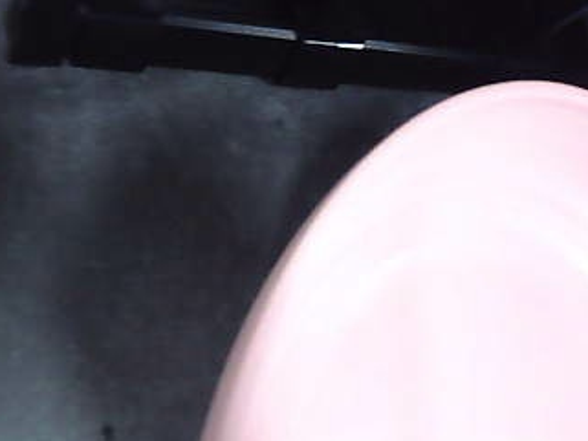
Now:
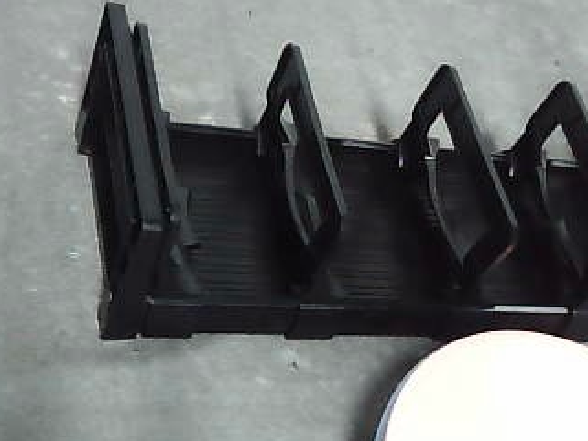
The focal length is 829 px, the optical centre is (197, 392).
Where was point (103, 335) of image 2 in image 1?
[12, 57]
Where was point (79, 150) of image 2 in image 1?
out of view
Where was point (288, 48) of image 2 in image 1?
out of view
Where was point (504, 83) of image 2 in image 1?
out of view
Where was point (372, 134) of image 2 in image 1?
out of view
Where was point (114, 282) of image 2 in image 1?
out of view
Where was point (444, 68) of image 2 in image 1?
out of view
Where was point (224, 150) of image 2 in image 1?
out of view
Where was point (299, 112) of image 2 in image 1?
out of view
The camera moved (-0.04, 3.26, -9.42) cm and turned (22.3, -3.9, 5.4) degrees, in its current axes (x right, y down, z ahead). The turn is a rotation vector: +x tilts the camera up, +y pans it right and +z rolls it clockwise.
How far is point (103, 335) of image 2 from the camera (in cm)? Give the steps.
Match in image 1: (12, 57)
Lens distortion: small
Without the rotation = (12, 57) rotated by (-22.3, 3.9, -5.4) degrees = (68, 412)
Shift in y = 412 - 335 = 77 px
Pixels from centre = 412 - 392 = 20 px
Depth = (focal length · move down - pixels from centre · move ahead) / shift = (829 · 3.26 - 20 · (-9.42)) / 77 = (2702.54 - (-188.4)) / 77 = 2890.94 / 77 = 37.5 cm
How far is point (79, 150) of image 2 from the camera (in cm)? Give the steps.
Match in image 1: out of view, so can't triangulate
Estimated depth ≈ 41.3 cm
